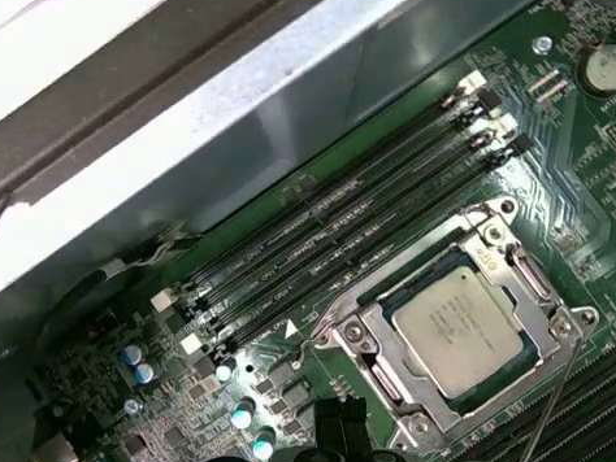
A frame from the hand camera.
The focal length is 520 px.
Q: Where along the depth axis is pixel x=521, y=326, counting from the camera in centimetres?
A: 21 centimetres
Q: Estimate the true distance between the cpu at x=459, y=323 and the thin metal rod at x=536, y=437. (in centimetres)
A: 6 centimetres
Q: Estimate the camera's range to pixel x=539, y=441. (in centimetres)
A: 21 centimetres
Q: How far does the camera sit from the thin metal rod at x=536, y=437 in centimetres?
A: 21 centimetres
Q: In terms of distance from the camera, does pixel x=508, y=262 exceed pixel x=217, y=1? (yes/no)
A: yes
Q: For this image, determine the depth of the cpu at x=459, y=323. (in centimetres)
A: 21 centimetres
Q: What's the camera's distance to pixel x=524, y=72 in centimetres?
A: 22 centimetres
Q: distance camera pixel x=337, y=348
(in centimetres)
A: 22 centimetres
